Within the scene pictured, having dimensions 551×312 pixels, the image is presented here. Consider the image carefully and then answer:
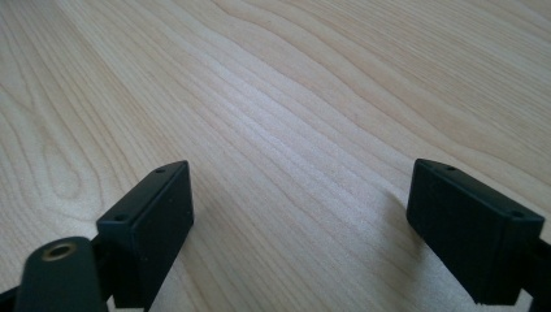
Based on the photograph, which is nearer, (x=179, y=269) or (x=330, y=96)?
(x=179, y=269)

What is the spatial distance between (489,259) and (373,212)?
0.143 feet

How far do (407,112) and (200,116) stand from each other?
3.62 inches

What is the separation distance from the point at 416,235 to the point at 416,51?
0.097 m

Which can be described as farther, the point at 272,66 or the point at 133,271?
the point at 272,66

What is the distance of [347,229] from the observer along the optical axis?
0.330ft

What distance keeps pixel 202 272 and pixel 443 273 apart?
81 millimetres

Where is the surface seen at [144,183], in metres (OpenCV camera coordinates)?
(-0.033, 0.007, 0.072)

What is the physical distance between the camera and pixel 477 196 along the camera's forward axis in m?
0.066

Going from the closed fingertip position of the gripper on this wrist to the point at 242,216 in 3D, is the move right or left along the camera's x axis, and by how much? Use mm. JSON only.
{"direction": "left", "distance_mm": 21}

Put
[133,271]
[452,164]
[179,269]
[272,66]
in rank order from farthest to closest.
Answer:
[272,66], [452,164], [179,269], [133,271]

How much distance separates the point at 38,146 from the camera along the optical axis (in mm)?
115

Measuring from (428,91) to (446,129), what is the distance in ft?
0.071

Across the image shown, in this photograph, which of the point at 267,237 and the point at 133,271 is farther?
the point at 267,237

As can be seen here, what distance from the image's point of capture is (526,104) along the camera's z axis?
129 millimetres

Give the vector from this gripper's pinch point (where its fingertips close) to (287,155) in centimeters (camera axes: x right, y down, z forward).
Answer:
(-0.4, -0.9, 0.2)

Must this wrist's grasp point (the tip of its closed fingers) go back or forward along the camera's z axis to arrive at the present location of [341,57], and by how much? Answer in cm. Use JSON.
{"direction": "forward", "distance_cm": 3.0}

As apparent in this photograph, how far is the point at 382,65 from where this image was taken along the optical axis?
14.0 cm

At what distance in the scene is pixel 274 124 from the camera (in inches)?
4.80

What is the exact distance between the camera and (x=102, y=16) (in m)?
0.155

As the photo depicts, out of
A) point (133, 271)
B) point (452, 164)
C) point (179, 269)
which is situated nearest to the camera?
point (133, 271)

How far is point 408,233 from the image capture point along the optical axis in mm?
100

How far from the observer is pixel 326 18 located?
6.13 inches

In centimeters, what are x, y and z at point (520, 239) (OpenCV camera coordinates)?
(5.1, 1.7, 5.8)

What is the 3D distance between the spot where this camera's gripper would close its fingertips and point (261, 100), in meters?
0.040

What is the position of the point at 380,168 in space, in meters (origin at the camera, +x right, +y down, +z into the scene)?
(0.042, 0.005, 0.113)

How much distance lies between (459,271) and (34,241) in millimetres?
132
